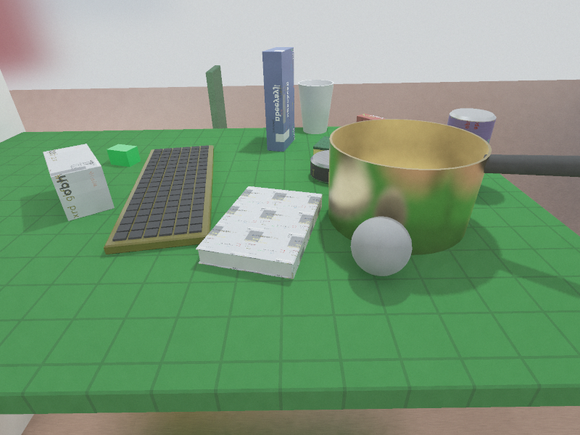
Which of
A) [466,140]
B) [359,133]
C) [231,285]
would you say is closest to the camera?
[231,285]

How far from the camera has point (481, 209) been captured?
0.527 m

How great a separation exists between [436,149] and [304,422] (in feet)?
2.481

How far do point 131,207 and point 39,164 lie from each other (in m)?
0.356

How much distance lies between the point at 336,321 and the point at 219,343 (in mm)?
114

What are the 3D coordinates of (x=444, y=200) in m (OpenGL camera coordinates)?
(0.175, 0.019, -0.395)

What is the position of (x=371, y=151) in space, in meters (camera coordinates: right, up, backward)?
(0.131, 0.106, -0.564)

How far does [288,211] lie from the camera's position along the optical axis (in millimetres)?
488

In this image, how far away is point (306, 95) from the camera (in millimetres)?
806

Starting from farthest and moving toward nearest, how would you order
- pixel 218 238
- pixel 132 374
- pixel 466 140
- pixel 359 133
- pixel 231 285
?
pixel 359 133
pixel 466 140
pixel 218 238
pixel 231 285
pixel 132 374

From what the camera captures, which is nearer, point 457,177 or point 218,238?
point 457,177

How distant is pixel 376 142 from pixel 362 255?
0.251m

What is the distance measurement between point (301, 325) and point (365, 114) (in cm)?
55.7

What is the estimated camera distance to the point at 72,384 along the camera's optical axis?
0.291 meters

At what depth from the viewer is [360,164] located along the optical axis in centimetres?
40.1

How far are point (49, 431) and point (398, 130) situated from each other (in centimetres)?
109.8

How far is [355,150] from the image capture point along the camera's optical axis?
1.807 ft

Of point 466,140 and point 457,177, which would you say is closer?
point 457,177

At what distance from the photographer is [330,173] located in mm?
470

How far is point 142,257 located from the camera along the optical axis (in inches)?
17.28

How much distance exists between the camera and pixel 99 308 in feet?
1.198

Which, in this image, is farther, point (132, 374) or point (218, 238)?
point (218, 238)

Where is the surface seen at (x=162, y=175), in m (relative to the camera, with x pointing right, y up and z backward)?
(-0.224, 0.073, -0.613)
